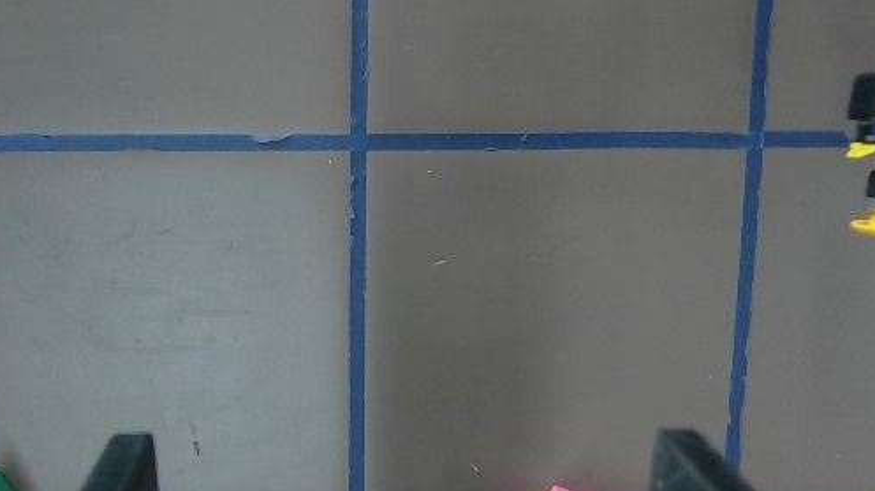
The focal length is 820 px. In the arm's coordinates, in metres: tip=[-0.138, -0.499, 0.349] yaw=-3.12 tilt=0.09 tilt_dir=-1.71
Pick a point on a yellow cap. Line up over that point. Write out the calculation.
Yellow cap: pixel (860, 150)
Spot straight below the gripper: (368, 247)
Offset right in the picture ≈ 0.210 m
Offset up in the picture ≈ 0.056 m
Picture right, in the arm's axes = (cos(yaw), sin(yaw)) = (cos(-3.12), sin(-3.12)) = (-1.000, -0.022)
Picture up, in the arm's axes = (-sin(yaw), cos(yaw)) = (0.022, -1.000)
Move = offset right · picture right + offset up · picture up = 0.210 · (-1.000, -0.022) + 0.056 · (0.022, -1.000) = (-0.209, -0.061) m
Target = tip + move = (-0.138, -0.499) + (-0.209, -0.061) = (-0.347, -0.560) m
Length of the move = √((-0.209)² + (-0.061)²) = 0.218 m
Lined up already (within 0.02 m)? 0.218 ≥ 0.02, so no
